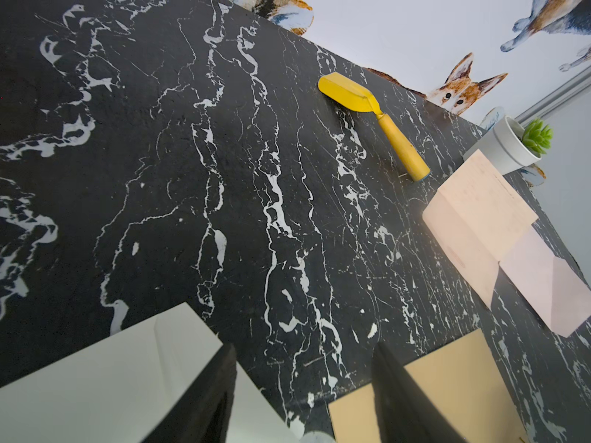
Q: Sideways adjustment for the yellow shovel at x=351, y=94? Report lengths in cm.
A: 6.3 right
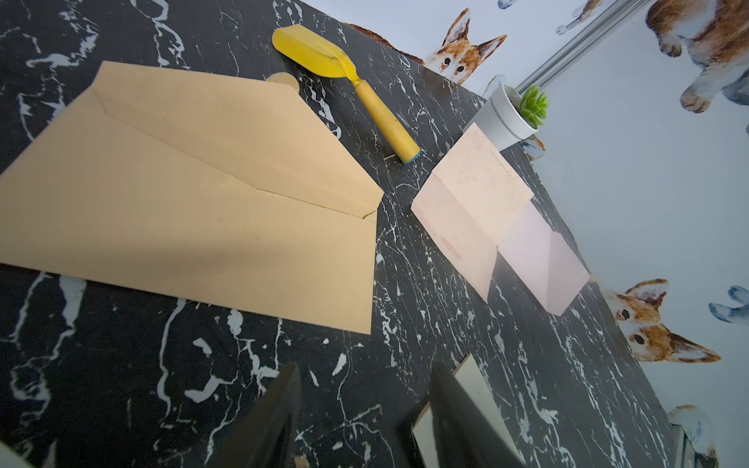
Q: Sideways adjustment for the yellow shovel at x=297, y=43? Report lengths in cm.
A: 7.1 left
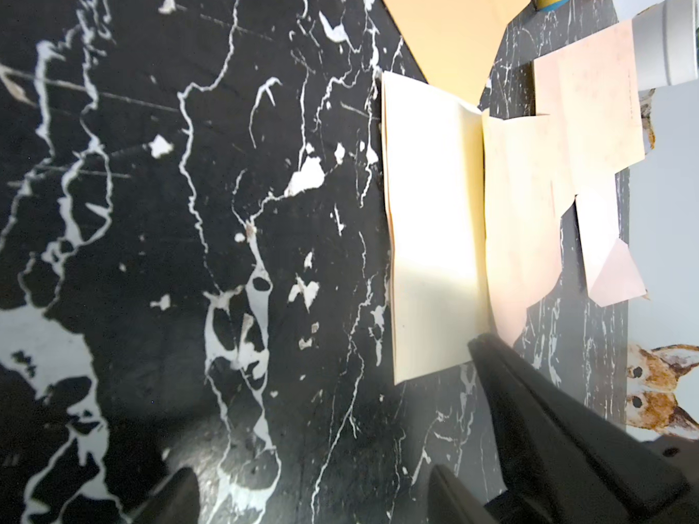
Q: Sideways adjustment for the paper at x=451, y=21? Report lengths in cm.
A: 8.2 right
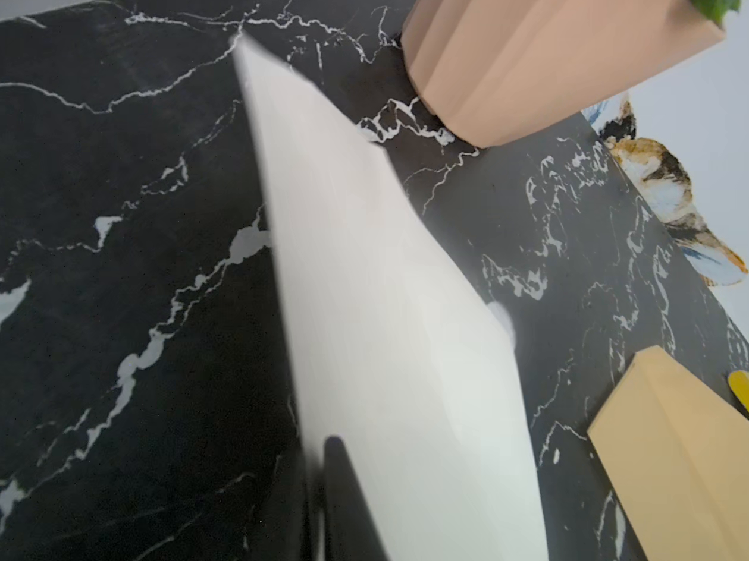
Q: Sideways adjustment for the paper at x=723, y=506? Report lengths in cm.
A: 26.8 right
